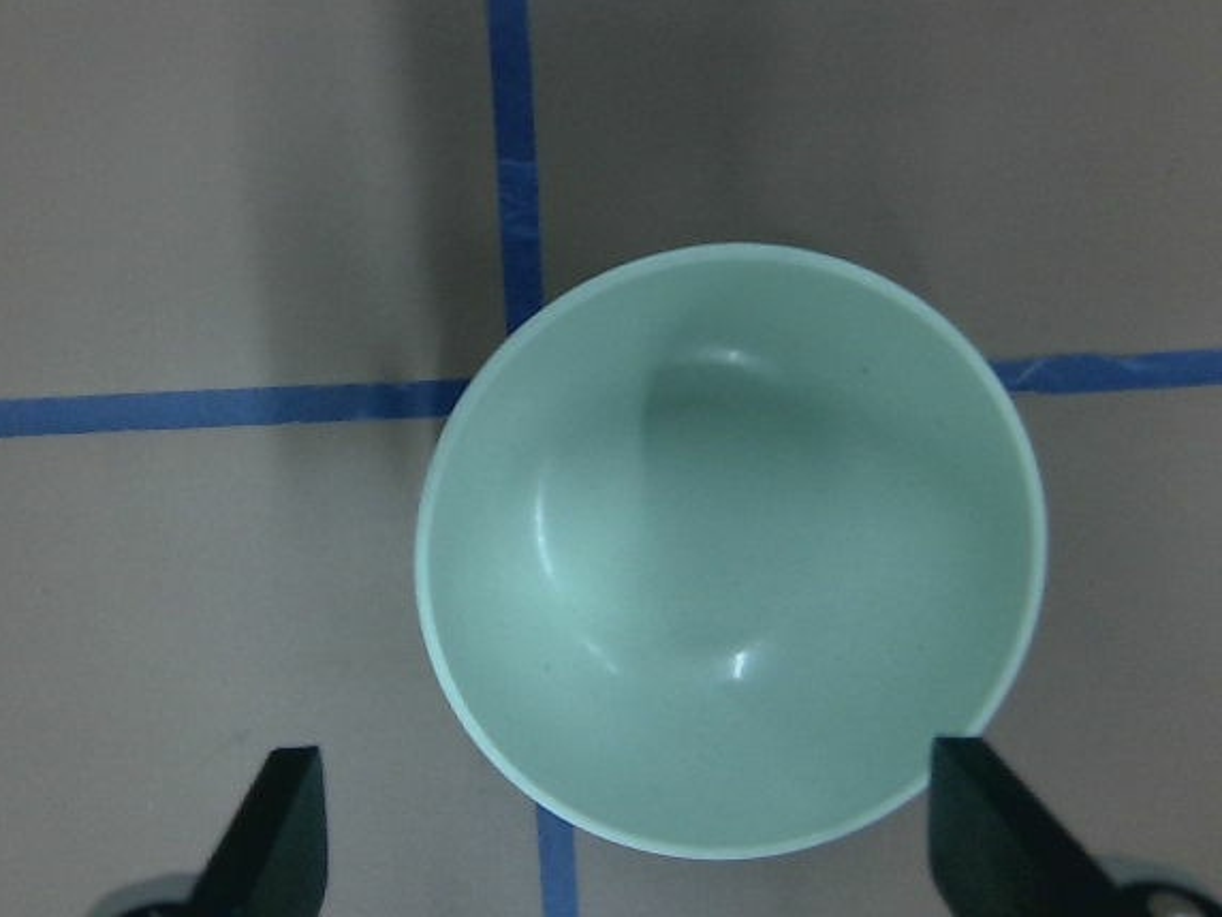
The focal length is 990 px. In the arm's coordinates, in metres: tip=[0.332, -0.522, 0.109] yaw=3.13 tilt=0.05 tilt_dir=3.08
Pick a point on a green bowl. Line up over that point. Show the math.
Green bowl: at (731, 544)
Going straight down, the gripper lands at: (578, 590)
Error right in the image ≈ 0.040 m
Error up in the image ≈ 0.009 m
Image right, in the arm's axes = (cos(yaw), sin(yaw)) = (cos(3.13), sin(3.13)) = (-1.000, 0.012)
Image up, in the arm's axes = (-sin(yaw), cos(yaw)) = (-0.012, -1.000)
Move = error right × image right + error up × image up = 0.040 × (-1.000, 0.012) + 0.009 × (-0.012, -1.000) = (-0.040, -0.009) m
New position = tip + move = (0.332, -0.522) + (-0.040, -0.009) = (0.292, -0.531) m
Length of the move = √((-0.040)² + (-0.009)²) = 0.041 m
Lined up before moving (within 0.02 m)? 0.041 ≥ 0.02, so no
